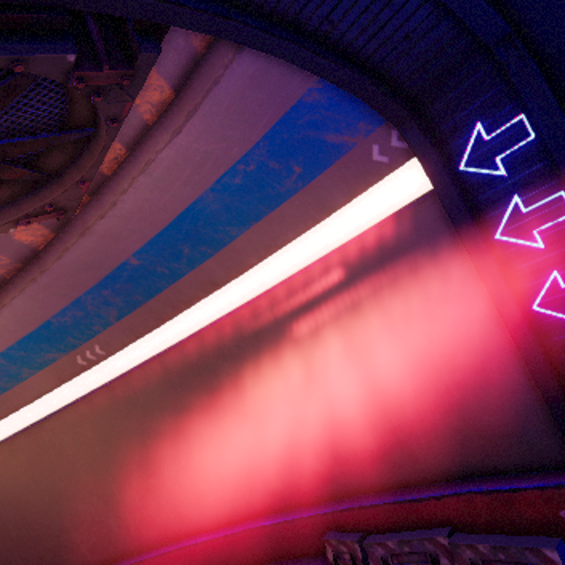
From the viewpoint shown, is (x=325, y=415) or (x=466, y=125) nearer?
(x=466, y=125)

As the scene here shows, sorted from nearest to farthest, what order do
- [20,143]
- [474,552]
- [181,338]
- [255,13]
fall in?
[255,13], [20,143], [474,552], [181,338]

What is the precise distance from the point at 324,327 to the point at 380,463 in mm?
3985

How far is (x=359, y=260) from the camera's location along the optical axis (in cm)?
1213

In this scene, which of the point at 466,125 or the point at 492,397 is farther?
the point at 492,397

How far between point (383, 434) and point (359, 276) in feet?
14.1

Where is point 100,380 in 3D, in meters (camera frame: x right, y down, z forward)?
(-6.78, 3.72, 19.80)

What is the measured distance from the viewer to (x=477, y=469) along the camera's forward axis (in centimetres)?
1159

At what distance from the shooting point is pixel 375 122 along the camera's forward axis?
9.95 m

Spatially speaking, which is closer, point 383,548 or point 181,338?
point 383,548

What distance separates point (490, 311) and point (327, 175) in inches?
179

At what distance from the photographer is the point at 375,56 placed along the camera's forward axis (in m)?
8.55

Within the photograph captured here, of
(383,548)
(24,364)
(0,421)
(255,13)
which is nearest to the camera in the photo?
(255,13)

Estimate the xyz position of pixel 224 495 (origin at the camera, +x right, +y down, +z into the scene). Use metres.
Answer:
(-1.89, 7.27, 17.41)

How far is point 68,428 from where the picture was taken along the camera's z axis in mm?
20387

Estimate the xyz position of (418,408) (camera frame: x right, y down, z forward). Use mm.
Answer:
(3369, 3111, 12216)

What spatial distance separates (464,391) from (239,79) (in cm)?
799

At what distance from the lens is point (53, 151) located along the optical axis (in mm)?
9827

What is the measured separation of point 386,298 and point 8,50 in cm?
859

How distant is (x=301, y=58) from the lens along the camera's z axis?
8.26 meters

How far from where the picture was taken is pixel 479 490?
11067 mm

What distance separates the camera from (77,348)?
18600mm

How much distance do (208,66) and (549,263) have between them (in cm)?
681
